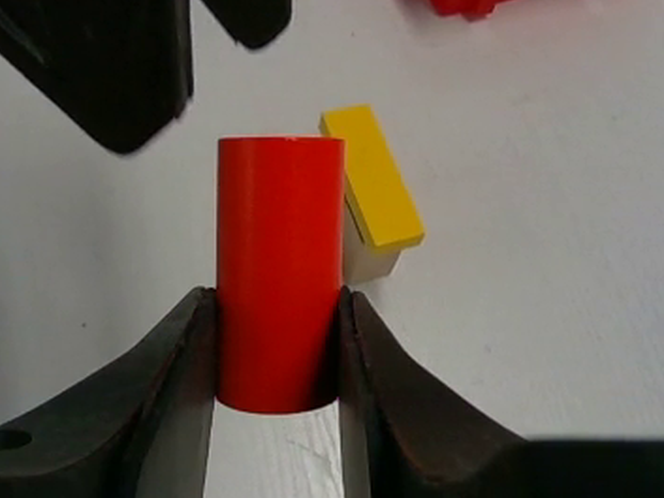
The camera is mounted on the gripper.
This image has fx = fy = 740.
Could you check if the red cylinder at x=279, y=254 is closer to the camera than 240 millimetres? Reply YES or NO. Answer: YES
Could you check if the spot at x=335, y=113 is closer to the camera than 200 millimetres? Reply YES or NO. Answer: NO
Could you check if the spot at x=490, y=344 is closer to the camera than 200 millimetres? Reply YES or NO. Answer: NO
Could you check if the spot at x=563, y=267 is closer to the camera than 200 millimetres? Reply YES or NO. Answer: NO
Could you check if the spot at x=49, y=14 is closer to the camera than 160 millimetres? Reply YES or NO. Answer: YES
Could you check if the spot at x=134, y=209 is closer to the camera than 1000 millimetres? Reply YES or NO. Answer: YES
